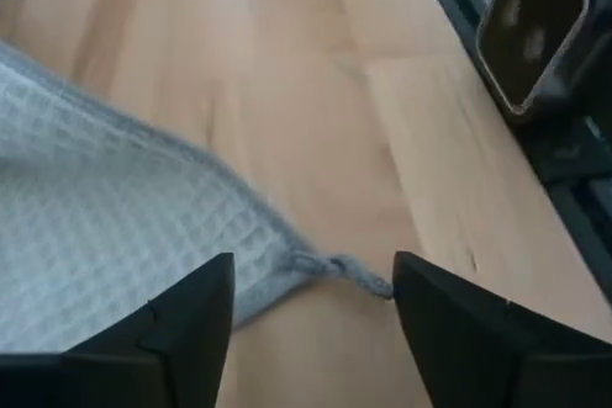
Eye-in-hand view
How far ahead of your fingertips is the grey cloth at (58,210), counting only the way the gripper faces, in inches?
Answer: Approx. 1.6 in.
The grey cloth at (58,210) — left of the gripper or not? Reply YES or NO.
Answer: YES
